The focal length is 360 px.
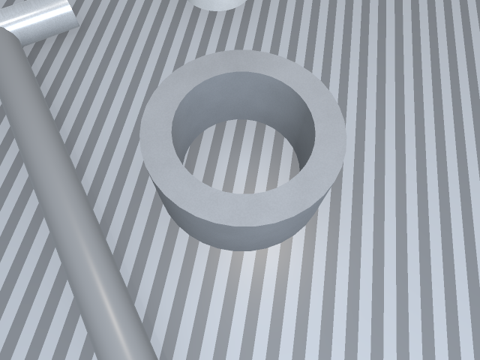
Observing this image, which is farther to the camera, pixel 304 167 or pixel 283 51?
pixel 283 51

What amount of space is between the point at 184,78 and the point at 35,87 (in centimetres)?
10.6

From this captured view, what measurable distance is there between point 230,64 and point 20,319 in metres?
0.18

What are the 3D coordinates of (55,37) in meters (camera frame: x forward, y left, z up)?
(0.280, 0.141, 0.110)

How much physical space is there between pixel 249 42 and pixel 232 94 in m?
0.08

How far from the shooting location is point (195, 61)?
0.21 meters

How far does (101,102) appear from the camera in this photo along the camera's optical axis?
0.26 metres

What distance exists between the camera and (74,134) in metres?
0.24

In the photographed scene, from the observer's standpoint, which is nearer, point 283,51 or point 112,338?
point 112,338

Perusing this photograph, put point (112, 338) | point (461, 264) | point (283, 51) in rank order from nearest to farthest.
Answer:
point (112, 338) → point (461, 264) → point (283, 51)

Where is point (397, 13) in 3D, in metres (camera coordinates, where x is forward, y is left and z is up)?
(0.299, -0.129, 0.136)

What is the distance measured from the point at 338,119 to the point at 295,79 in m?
0.03

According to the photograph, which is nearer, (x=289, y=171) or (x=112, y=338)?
(x=112, y=338)

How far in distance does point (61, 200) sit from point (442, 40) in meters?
0.30

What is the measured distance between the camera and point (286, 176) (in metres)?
0.23

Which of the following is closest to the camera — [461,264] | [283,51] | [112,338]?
[112,338]

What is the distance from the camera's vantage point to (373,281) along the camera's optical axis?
208 mm

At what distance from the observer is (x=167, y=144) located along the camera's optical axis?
187 mm

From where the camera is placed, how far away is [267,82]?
21.2cm

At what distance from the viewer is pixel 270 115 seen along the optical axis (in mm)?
239

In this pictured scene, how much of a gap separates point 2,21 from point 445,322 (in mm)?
338

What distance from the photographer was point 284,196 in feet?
0.58

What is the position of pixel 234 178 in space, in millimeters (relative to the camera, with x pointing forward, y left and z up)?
(233, 4, 1)
